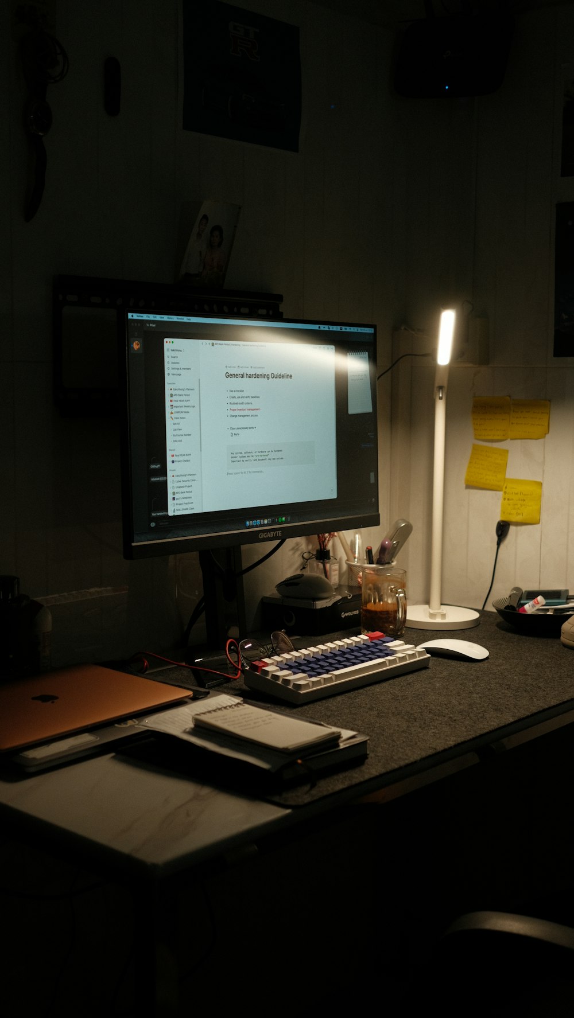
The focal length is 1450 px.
(1) Are the camera and the black power cable at (500, 538) separated by more than 1 metre?
Solution: yes
(2) The point at (139, 784) vs the monitor stand, which is nearer the lens?
Solution: point at (139, 784)
(3) Which one is less deep in the scene, the mechanical keyboard or the desk lamp?
Solution: mechanical keyboard
(4) Straight-line distance, the mechanical keyboard at (333, 668) to the desk lamp at (434, 606) (metres)? Leave out the unit.
Solution: 0.49
(5) What's the z-distance of the computer monitor from the camera (metres)? Leave out the unit.
Solution: 2.41
(6) Is the point at (501, 302) more distant from the camera than 2.2 metres?
Solution: yes
(7) Estimate depth: the point at (342, 343). In metres, please. Leave out the unit.
Solution: 2.57
(8) Under 6.7 metres from the camera, the point at (423, 321)?
Solution: yes
